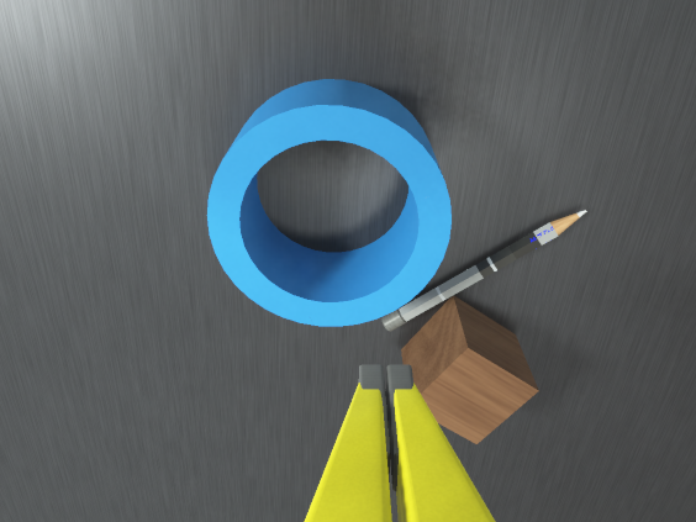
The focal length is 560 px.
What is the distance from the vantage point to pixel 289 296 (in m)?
0.254

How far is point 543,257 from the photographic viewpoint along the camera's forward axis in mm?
297

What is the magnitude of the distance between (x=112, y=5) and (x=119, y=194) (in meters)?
0.089

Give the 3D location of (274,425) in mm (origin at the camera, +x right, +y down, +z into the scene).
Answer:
(-47, 106, 359)

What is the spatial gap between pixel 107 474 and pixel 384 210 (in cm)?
27.3

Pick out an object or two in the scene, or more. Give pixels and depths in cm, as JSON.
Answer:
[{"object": "pencil", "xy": [479, 272], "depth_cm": 29.2}, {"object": "cube", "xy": [469, 370], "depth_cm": 27.5}]

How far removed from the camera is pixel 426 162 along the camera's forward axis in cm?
22.2

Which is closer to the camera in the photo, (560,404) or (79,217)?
(79,217)

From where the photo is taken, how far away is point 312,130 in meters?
0.216

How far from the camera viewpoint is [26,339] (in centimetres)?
32.8

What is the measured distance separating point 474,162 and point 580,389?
6.51 inches

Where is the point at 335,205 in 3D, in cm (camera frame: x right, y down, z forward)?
(-0.7, -2.8, 28.4)

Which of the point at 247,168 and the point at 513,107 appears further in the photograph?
the point at 513,107

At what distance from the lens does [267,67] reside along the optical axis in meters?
0.251

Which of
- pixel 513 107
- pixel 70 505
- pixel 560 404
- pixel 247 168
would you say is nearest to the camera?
pixel 247 168

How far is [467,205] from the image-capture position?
0.928 ft

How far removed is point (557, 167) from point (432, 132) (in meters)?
0.064

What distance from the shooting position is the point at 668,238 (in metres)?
0.291
